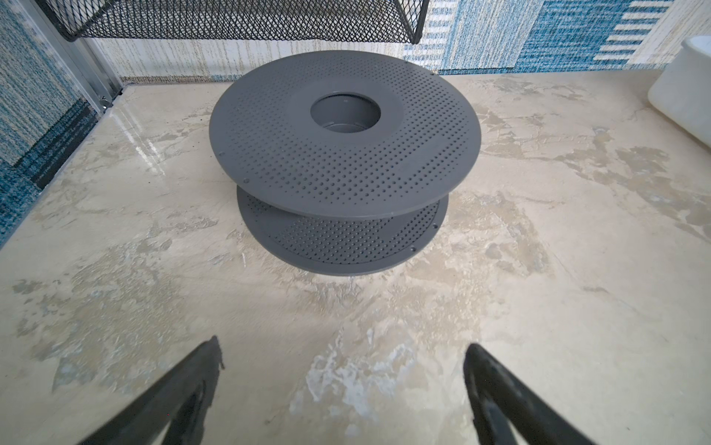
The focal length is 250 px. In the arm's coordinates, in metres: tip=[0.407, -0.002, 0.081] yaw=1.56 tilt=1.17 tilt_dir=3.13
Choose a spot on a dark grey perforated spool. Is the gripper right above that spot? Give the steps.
Dark grey perforated spool: at (324, 246)
Spot straight below the gripper: (338, 388)
Offset right in the picture: about -0.011 m
Offset up in the picture: about 0.088 m
Picture right, in the arm's axes = (cos(yaw), sin(yaw)) = (cos(1.56), sin(1.56)) = (0.011, 1.000)
Picture up, in the arm's axes = (-sin(yaw), cos(yaw)) = (-1.000, 0.011)
Move = offset right * picture right + offset up * picture up = -0.011 * (0.011, 1.000) + 0.088 * (-1.000, 0.011) = (-0.088, -0.010) m
New position = tip + move = (0.407, -0.002) + (-0.088, -0.010) = (0.319, -0.012) m
Length of the move = sqrt((-0.088)^2 + (-0.010)^2) = 0.089 m
Lined up (within 0.02 m)? 0.089 >= 0.02, so no
